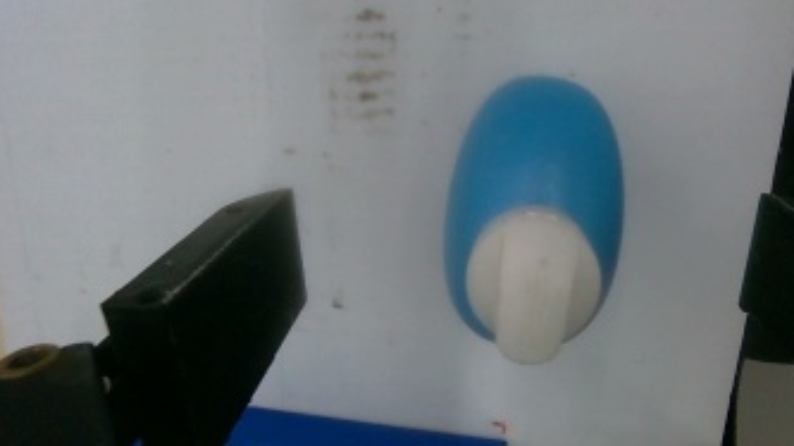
The camera sees the blue bottle at a depth of 5 inches.
